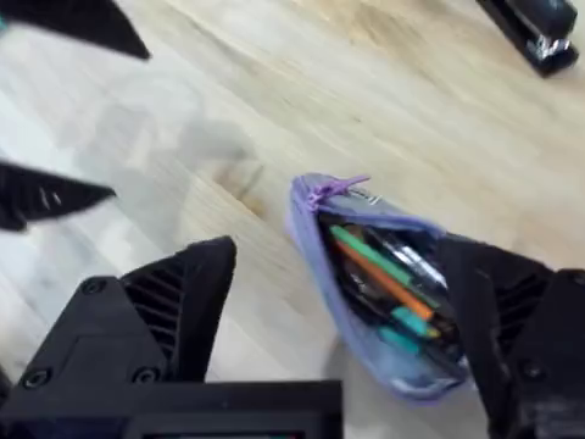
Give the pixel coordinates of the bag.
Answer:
[358, 232]

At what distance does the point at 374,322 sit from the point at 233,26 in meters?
0.404

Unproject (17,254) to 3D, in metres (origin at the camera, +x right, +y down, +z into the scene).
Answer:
(-0.309, 0.039, 0.537)

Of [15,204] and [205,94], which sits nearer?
[15,204]

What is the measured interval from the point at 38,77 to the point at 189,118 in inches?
9.52

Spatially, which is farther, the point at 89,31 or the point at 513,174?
the point at 513,174

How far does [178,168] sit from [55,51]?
277 mm

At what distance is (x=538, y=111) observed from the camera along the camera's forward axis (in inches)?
16.46

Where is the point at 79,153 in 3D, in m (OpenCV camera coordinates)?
(-0.252, -0.080, 0.558)

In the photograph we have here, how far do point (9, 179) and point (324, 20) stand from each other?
1.252ft

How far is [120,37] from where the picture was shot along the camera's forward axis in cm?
31.3

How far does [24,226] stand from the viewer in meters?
0.288

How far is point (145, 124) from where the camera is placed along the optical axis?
54.5cm

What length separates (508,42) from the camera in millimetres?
451

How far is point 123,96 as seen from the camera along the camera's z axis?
1.864 feet

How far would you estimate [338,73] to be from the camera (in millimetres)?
495

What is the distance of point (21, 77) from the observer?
0.627 metres

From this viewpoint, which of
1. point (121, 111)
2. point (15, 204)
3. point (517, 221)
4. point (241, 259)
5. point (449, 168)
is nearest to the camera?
point (15, 204)
